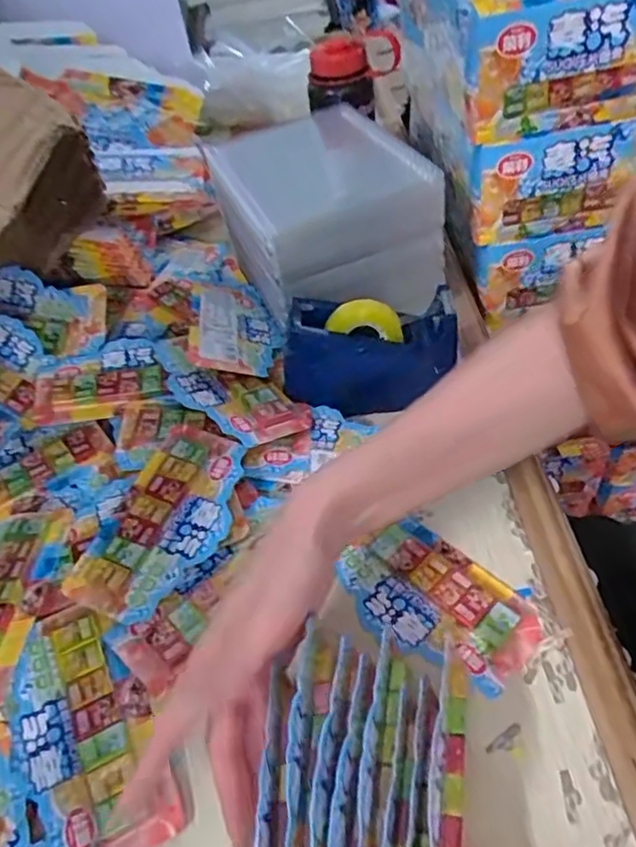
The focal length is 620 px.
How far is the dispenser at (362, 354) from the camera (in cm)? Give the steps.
Edges: (284, 353), (457, 353)
True span ≈ 13.4 cm
Span in pixels = 457 - 284 = 173 px
Depth = focal length × true span / span in pixels = 620 × 13.4 / 173 = 48.0 cm
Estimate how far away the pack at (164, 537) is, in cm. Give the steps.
Edges: (228, 439), (106, 616)
True span ≈ 14.6 cm
Span in pixels = √((228 - 106)² + (616 - 439)²) = 215 px
Depth = focal length × true span / span in pixels = 620 × 14.6 / 215 = 42.1 cm
